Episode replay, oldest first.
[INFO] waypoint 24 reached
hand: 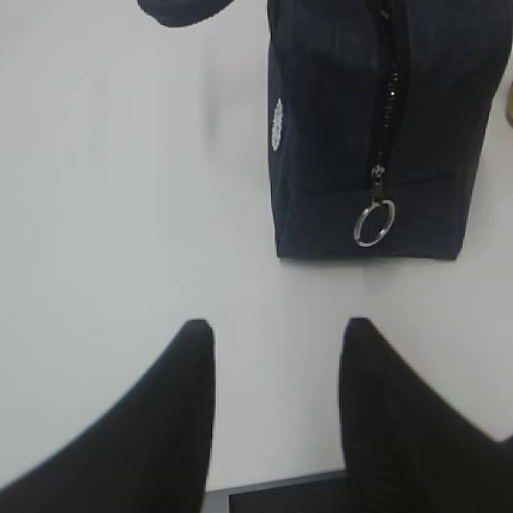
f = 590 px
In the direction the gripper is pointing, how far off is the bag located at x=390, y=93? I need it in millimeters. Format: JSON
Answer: {"answer_mm": 184}
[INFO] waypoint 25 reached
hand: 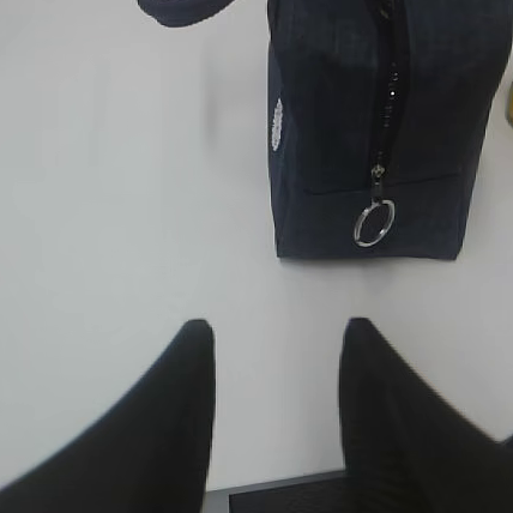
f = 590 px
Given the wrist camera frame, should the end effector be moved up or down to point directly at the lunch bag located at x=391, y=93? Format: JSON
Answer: {"answer": "up"}
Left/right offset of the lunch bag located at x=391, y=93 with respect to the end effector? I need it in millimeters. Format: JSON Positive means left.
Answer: {"left_mm": -56}
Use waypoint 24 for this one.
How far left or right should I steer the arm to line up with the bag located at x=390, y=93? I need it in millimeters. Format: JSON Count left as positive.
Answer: {"left_mm": -56}
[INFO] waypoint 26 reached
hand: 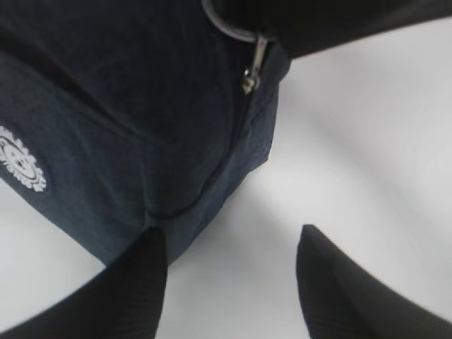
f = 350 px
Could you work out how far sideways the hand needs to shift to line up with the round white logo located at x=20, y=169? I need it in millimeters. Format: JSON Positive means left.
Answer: {"left_mm": 91}
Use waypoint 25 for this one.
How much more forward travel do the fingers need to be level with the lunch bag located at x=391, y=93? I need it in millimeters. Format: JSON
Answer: {"answer_mm": 184}
